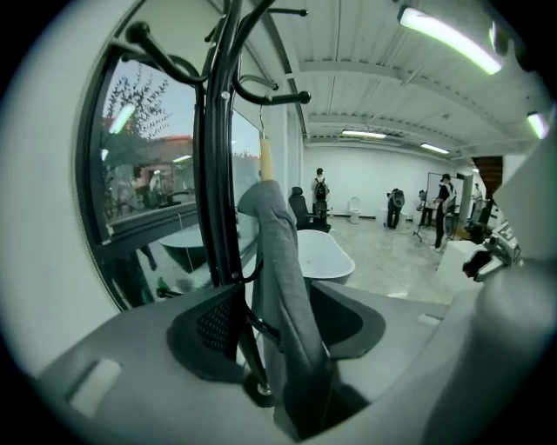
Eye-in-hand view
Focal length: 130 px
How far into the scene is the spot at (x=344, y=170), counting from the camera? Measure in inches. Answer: approx. 150.7 inches
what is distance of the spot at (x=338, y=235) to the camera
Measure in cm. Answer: approx. 293.7 centimeters
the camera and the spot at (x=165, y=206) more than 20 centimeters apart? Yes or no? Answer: yes
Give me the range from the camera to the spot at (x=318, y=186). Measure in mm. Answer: approx. 3264 millimeters
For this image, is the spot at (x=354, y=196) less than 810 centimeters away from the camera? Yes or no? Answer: yes
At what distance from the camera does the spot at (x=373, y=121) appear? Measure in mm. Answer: approx. 2231 millimeters
